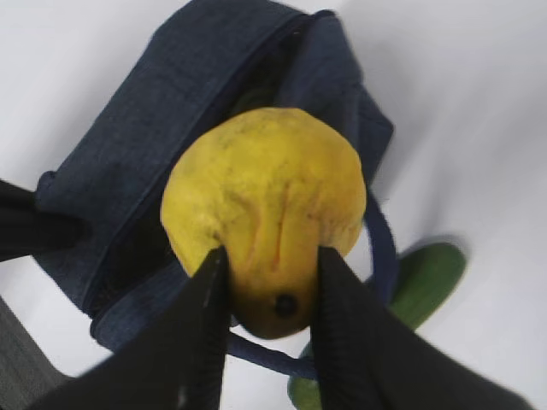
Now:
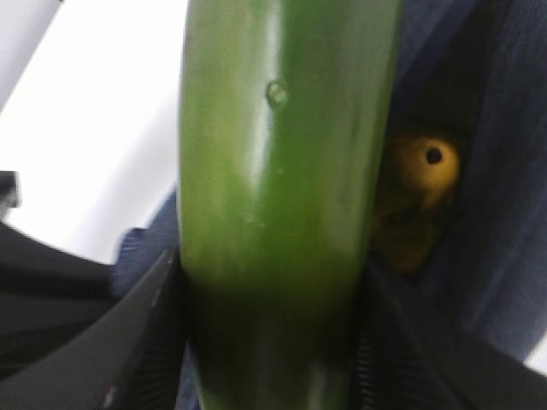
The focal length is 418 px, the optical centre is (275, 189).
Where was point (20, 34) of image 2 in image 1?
out of view
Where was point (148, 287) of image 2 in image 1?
on the gripper
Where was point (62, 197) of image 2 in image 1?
[10, 149]
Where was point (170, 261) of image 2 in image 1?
on the gripper
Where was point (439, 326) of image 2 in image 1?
on the gripper
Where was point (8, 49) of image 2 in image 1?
out of view
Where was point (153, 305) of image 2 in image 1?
on the gripper
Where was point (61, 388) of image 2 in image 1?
on the gripper
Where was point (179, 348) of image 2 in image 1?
on the gripper
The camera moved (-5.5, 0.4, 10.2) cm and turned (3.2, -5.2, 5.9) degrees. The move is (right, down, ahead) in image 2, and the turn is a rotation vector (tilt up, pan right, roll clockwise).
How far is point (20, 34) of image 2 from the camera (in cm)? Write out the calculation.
In image 1: out of view, so can't triangulate
Estimated depth ~ 54.3 cm
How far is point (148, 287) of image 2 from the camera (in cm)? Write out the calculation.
In image 1: it moves with the camera, so can't triangulate
Estimated depth ~ 9.3 cm
